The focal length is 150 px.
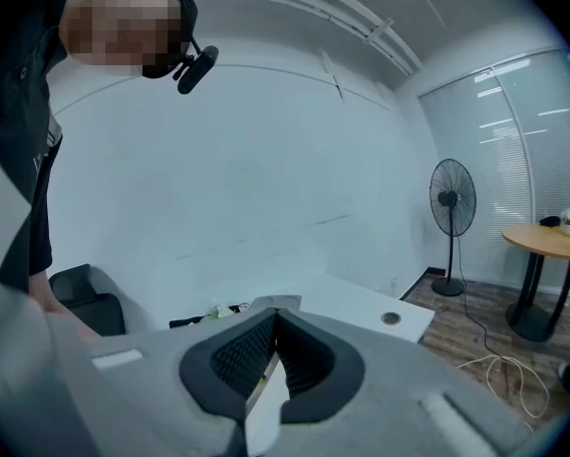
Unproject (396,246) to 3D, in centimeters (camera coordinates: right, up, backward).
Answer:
(100.3, -15.2, -118.2)

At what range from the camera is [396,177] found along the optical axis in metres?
1.20

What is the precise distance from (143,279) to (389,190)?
1.74 meters

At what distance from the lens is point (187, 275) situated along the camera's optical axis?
57.4cm

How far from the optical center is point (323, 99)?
88.5 cm

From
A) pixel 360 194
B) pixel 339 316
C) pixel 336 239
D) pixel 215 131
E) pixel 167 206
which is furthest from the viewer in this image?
pixel 360 194

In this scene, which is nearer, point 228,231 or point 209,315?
point 209,315

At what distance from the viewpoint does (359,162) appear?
0.99m

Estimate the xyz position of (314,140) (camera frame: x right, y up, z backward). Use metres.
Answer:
(0.180, 0.533, -0.840)

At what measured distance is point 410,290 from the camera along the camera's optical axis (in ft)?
4.42

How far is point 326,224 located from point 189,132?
860mm

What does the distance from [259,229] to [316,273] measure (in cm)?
41.8

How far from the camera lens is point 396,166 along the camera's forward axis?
121.1 centimetres

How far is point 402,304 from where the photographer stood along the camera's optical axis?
16.78 inches

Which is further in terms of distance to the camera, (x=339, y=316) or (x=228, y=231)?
(x=228, y=231)

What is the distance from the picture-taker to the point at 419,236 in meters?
1.40

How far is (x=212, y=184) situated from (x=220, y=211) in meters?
0.13

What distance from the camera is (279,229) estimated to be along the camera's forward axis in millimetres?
748

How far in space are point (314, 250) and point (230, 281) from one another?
0.47m

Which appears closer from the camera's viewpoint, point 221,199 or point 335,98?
point 221,199

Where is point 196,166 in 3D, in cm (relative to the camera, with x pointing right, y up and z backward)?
(-39.3, 28.2, -59.1)

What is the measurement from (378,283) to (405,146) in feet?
4.94

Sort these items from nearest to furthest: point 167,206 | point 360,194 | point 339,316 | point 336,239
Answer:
point 339,316
point 167,206
point 336,239
point 360,194
